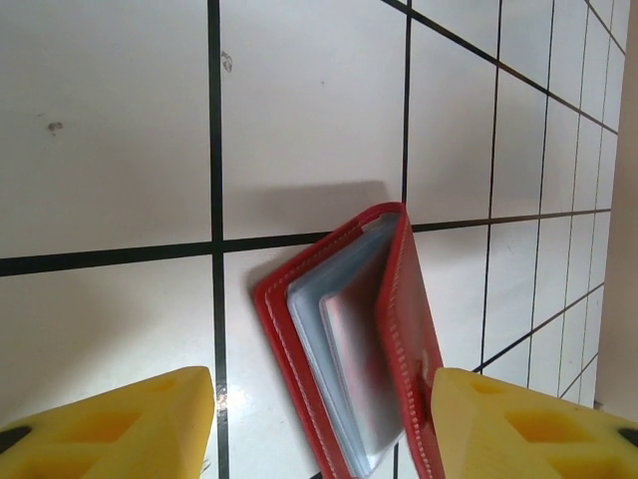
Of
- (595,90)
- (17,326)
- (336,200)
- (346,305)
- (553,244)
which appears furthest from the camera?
(595,90)

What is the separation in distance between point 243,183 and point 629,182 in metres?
0.624

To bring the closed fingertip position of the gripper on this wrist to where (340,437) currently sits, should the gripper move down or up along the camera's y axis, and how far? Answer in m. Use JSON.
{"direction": "down", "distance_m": 0.036}

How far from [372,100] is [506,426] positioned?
0.447 feet

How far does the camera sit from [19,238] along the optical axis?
0.087 metres

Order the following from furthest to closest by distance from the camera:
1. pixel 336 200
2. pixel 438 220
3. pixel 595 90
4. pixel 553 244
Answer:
pixel 595 90 → pixel 553 244 → pixel 438 220 → pixel 336 200

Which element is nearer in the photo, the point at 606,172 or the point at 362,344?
the point at 362,344

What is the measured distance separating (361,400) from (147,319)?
7.5 centimetres

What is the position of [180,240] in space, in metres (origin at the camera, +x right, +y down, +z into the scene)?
(-0.039, 0.000, 0.114)

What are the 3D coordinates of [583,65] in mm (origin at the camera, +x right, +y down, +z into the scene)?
(259, -172, 380)

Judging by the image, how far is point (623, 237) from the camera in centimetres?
55.4

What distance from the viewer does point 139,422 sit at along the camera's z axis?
0.217 ft

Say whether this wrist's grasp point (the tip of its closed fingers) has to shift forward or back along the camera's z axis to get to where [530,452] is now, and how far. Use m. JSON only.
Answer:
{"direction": "back", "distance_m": 0.036}

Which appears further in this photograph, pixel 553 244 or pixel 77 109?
pixel 553 244

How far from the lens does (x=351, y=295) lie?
0.127 m

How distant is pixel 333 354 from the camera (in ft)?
0.420

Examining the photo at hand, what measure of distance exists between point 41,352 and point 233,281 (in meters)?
0.053

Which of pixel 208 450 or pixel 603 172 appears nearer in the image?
pixel 208 450

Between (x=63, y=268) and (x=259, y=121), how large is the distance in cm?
7.1

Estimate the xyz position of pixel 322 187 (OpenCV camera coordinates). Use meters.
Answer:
(0.002, -0.021, 0.151)

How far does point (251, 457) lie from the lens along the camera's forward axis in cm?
13.8

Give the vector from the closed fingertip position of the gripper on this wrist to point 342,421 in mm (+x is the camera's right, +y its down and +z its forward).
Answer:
(7, 29, 44)

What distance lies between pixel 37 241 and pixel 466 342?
0.235 meters

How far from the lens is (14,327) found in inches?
3.46

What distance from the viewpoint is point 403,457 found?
0.687 ft

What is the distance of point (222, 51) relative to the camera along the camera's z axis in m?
0.117

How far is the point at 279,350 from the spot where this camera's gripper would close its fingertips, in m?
0.044
